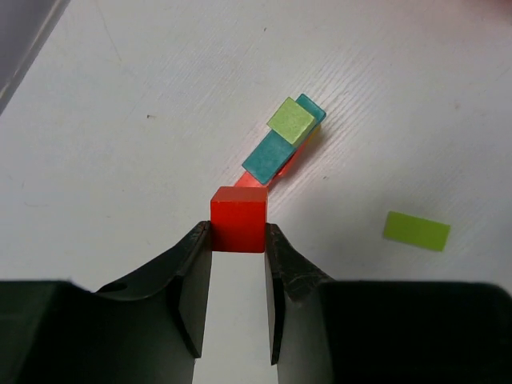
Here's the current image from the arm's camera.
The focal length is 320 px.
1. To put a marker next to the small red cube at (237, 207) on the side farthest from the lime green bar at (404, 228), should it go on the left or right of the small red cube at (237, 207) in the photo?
left
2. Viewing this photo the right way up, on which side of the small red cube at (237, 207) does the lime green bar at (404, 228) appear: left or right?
right
